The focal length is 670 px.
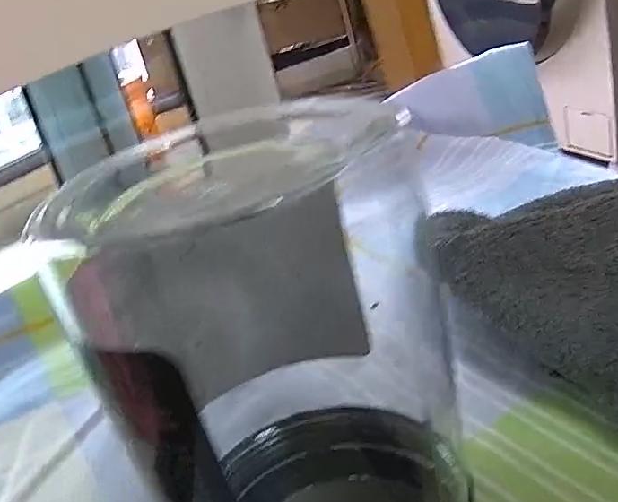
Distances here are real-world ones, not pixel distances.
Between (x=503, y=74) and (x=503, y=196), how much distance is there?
0.118 m

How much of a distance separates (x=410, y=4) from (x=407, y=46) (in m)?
0.030

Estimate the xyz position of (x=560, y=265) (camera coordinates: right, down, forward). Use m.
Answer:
(0.091, 0.003, 0.234)

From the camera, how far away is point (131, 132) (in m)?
0.700

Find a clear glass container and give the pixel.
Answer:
(266, 329)

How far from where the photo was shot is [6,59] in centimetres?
34.8

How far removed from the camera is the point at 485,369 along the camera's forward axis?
0.242 metres

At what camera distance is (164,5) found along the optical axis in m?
0.383

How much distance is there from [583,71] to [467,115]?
104.6 cm

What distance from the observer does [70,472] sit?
0.247 meters

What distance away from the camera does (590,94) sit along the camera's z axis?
1.332m

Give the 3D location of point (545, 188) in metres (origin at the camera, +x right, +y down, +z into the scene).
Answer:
(0.132, -0.038, 0.362)

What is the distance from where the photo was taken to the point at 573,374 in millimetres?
216

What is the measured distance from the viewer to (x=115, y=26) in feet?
1.224

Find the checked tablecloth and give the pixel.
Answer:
(589, 472)
